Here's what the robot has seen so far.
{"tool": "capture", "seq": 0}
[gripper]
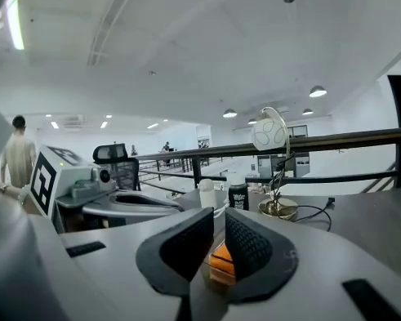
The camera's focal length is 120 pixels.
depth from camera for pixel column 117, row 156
Approximately 1099 mm
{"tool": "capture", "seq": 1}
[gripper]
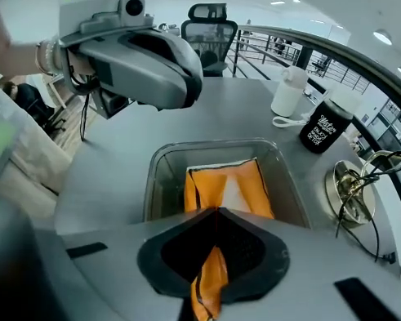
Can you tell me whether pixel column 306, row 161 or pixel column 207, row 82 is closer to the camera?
Pixel column 306, row 161
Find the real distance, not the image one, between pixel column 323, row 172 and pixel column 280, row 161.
Approximately 112 mm
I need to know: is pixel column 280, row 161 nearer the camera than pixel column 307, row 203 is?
No
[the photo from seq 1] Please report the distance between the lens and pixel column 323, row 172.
Approximately 192 mm
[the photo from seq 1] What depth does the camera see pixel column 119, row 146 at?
Approximately 258 mm
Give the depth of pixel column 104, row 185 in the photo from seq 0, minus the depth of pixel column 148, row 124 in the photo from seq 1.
-150 mm
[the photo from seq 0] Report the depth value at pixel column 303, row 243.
Approximately 42 mm
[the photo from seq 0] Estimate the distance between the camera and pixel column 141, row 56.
Approximately 2282 mm
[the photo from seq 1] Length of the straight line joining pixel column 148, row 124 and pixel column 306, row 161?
Approximately 378 mm
